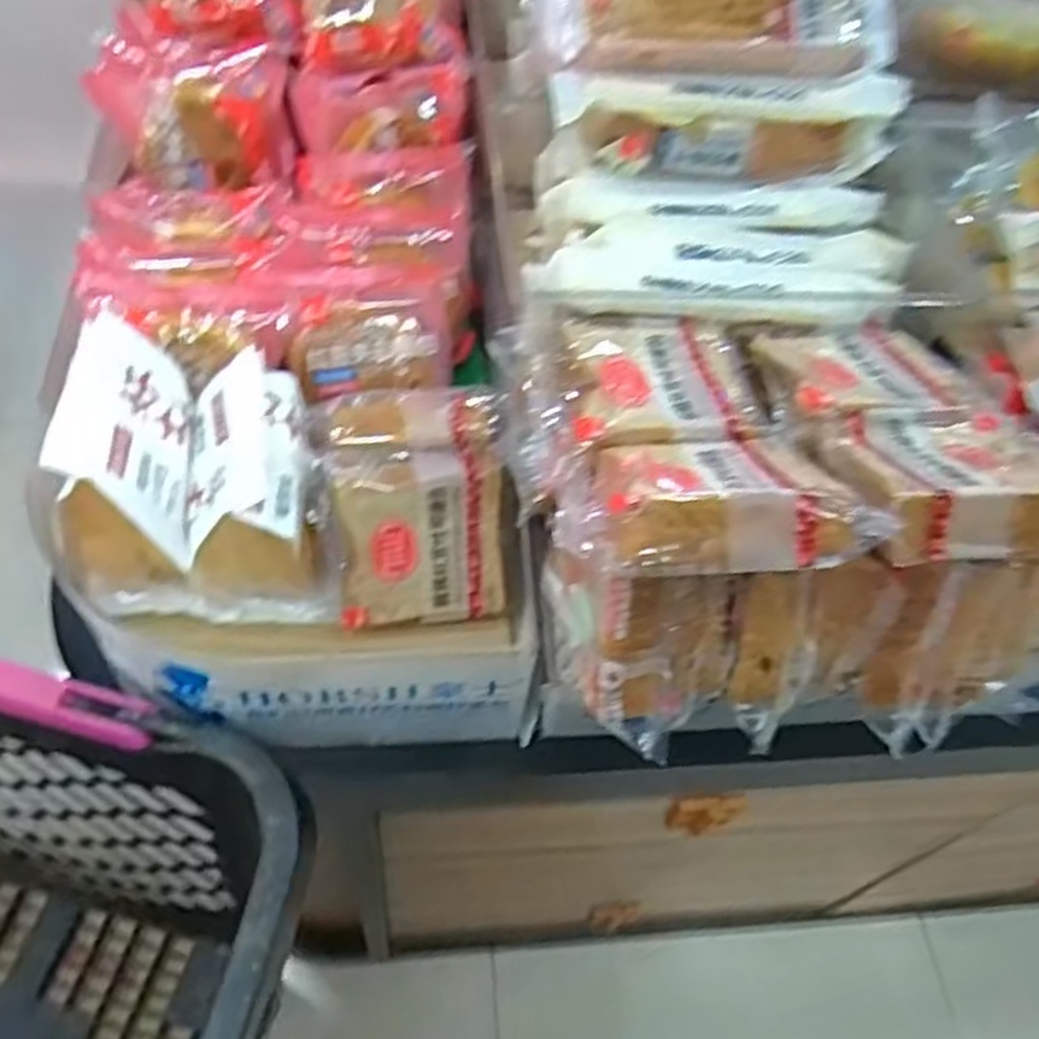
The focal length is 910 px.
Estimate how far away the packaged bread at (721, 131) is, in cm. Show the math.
Opposite edges: (549, 108), (906, 108)
Physical span ~ 24.9 cm
Span in the image = 906 - 549 = 357 px
Distance from the camera = focal length * physical span / span in the image = 910 * 24.9 / 357 = 63.5 cm
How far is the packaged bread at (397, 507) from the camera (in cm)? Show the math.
Opposite edges: (409, 389), (407, 622)
Physical span ~ 14.9 cm
Span in the image = sqrt((409 - 407)**2 + (622 - 389)**2) = 233 px
Distance from the camera = focal length * physical span / span in the image = 910 * 14.9 / 233 = 58.2 cm
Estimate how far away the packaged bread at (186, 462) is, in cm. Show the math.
Opposite edges: (108, 306), (108, 612)
Physical span ~ 18.4 cm
Span in the image = 612 - 306 = 306 px
Distance from the camera = focal length * physical span / span in the image = 910 * 18.4 / 306 = 54.7 cm
